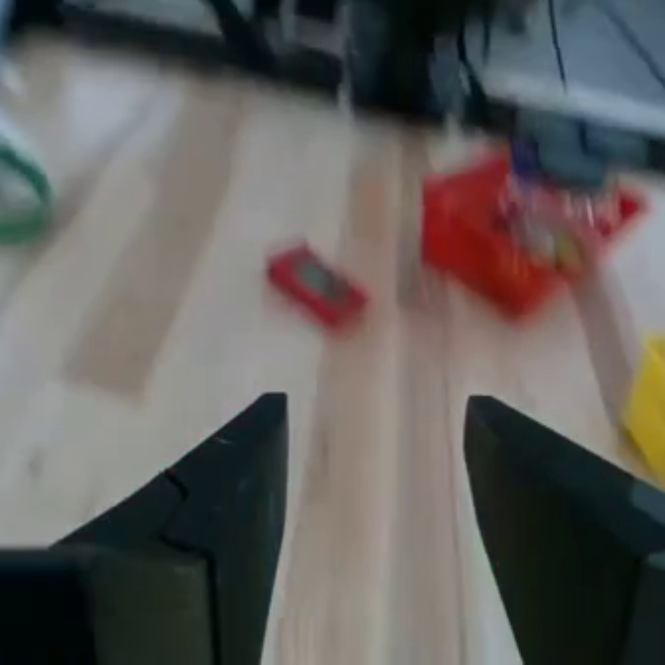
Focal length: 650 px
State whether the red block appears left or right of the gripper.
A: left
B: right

A

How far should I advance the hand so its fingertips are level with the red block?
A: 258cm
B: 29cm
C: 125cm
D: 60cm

B

